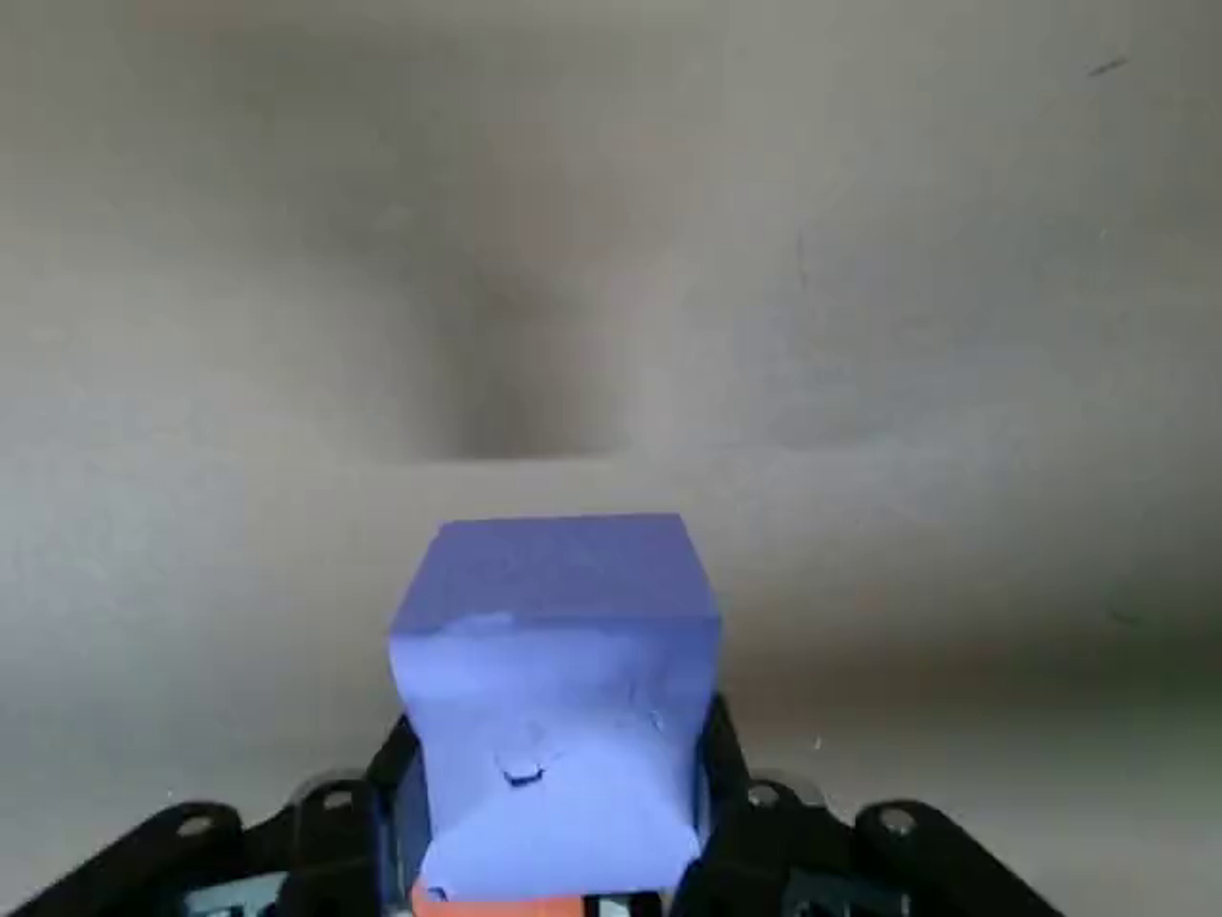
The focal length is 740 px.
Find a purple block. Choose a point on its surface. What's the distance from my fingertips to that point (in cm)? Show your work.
Where the fingertips would meet: at (573, 721), depth ≈ 15.6 cm
Purple block: at (554, 640), depth ≈ 13.2 cm
Ahead = object depth - fingertip depth = 13.2 - 15.6 = -2.4 cm
Right of the fingertips ≈ -0.2 cm
Down from the fingertips ≈ -2.3 cm
Distance = √(ahead² + right² + down²) = √((-2.4)² + (-0.2)² + (-2.3)²) = 3.3 cm
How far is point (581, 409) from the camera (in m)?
0.26
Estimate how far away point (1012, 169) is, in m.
0.24
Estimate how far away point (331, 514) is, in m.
0.28
